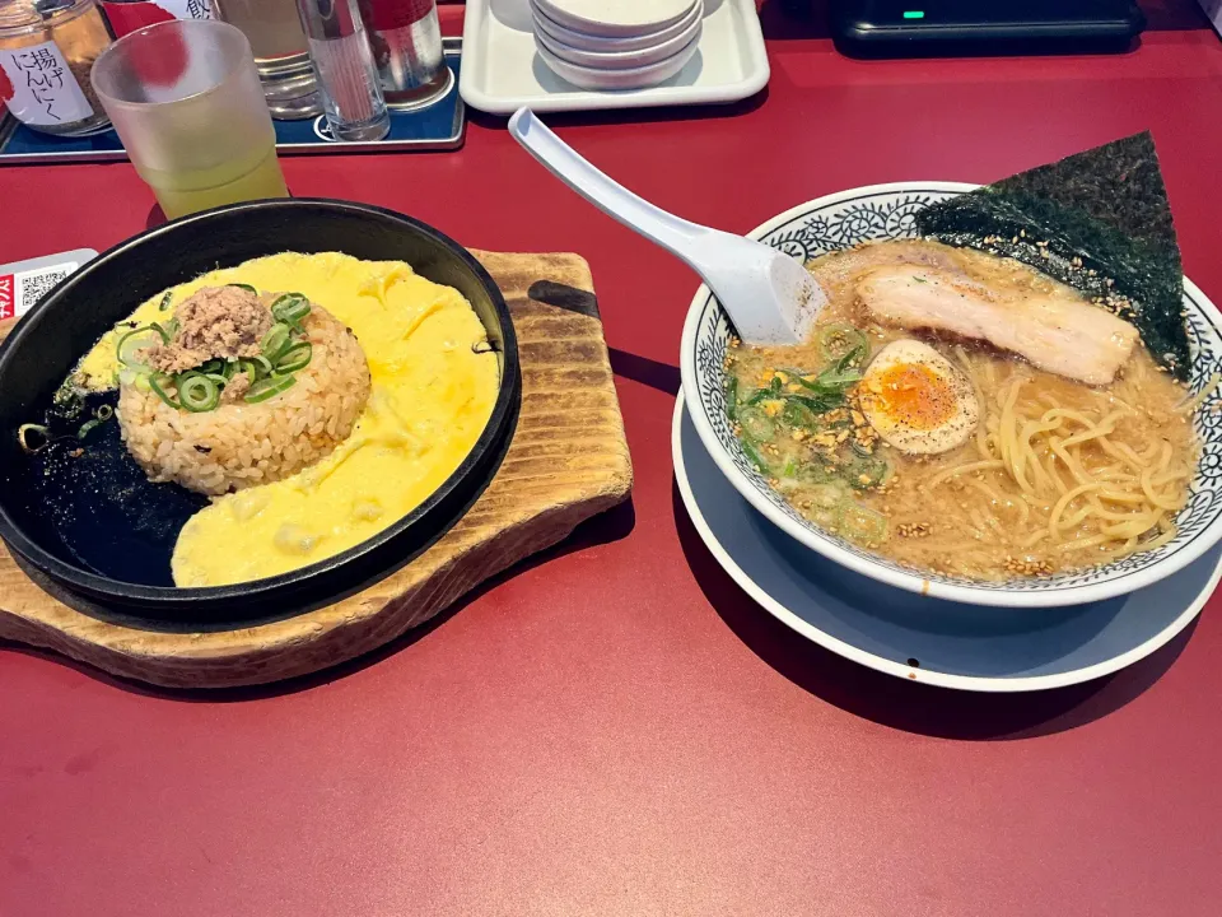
[request] Depth reading at the ramen broth? Reply in plain English.
[reply] From the viewpoint of this photo, the ramen broth is 0.418 m away.
[request] Which one's further back, the drinking glass or the white ramen spoon? Reply in plain English.
[reply] As for the drinking glass and the white ramen spoon, the farther away is the drinking glass.
[request] Give me the range from the camera to the soft-boiled egg half. Reply in plain English.
[reply] From the viewpoint of this photo, the soft-boiled egg half is 0.420 m away.
[request] So how far away from us is the chashu pork slice in this picture? Reply in plain English.
[reply] The distance between the lens and the chashu pork slice is 0.447 m.
